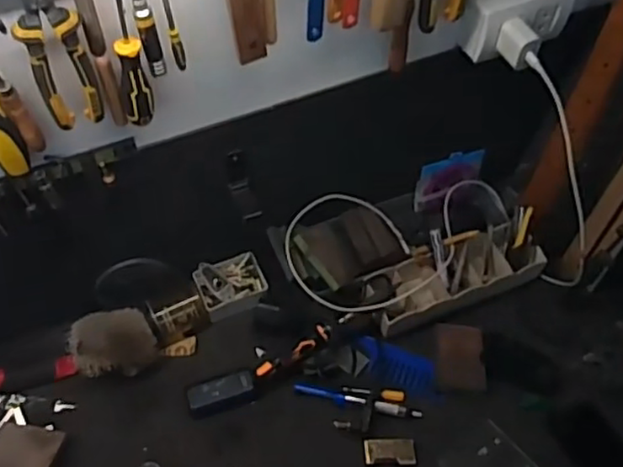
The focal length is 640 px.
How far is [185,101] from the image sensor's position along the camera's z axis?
0.77 m

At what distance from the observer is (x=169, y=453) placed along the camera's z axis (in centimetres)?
88.9

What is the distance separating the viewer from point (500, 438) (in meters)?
0.91

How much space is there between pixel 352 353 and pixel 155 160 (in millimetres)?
404

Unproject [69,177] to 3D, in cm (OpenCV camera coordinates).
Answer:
(-28.7, -6.6, 74.7)

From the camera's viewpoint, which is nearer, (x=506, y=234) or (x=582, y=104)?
(x=582, y=104)

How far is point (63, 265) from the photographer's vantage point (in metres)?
0.87

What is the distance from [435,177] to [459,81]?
0.496 feet

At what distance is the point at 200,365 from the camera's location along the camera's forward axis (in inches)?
38.46

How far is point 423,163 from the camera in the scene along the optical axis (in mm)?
1090

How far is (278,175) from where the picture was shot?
1.02 meters

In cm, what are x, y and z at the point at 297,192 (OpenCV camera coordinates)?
(-2.3, -6.5, 103.9)

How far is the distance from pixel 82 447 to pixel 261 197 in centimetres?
46.2

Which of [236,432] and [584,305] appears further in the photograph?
[584,305]

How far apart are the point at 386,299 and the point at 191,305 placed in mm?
299

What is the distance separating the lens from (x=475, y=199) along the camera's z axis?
111.2 cm

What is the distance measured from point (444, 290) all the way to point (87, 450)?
594mm

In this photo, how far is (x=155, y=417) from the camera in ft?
3.00

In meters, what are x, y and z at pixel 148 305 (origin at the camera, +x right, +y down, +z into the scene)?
(-0.248, 0.110, 0.955)

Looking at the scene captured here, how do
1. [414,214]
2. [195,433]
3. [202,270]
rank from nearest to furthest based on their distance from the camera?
1. [195,433]
2. [202,270]
3. [414,214]

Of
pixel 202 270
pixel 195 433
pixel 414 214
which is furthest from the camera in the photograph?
pixel 414 214

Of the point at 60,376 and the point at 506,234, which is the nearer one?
the point at 60,376

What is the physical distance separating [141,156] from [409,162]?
1.440ft
